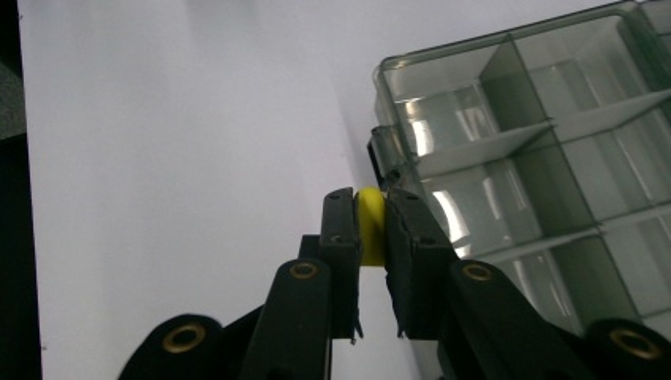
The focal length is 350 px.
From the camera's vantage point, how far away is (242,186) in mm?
189

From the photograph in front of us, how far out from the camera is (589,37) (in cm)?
17.8

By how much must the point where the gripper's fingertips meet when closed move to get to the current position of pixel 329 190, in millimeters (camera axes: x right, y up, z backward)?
(-12, 6, -74)

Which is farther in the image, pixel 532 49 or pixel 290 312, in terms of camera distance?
pixel 532 49

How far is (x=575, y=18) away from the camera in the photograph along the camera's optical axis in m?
0.166

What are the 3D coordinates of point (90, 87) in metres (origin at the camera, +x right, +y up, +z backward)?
(-0.149, 0.062, -0.208)

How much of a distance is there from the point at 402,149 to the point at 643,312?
0.473 feet

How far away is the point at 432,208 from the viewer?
7.16 inches

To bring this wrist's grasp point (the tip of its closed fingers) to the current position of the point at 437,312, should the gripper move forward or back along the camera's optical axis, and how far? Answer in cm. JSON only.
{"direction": "back", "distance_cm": 4.4}

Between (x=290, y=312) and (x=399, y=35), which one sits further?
(x=399, y=35)

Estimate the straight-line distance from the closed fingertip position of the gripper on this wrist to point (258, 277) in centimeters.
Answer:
8.9

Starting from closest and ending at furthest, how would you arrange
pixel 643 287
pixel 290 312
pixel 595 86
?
pixel 290 312, pixel 643 287, pixel 595 86

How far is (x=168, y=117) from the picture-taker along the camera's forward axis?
0.658 ft

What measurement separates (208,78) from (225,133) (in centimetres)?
3.9

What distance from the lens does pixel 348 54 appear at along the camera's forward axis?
20.8 centimetres

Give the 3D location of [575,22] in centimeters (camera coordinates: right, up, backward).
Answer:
(11.7, 8.1, -16.6)

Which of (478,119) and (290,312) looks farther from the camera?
(478,119)

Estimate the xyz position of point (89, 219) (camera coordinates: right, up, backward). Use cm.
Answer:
(-13.4, -1.6, -18.7)

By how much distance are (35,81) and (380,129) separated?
21.5 centimetres

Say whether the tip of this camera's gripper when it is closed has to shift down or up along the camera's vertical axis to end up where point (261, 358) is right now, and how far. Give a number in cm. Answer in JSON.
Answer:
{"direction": "down", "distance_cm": 1.6}

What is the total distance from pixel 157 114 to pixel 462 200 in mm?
180

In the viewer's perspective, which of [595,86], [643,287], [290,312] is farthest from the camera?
[595,86]

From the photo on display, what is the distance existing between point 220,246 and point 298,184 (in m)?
0.052

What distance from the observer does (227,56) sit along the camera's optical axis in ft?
0.689

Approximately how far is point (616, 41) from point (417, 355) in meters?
0.187

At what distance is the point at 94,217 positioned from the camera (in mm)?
187

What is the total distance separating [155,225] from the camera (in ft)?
0.607
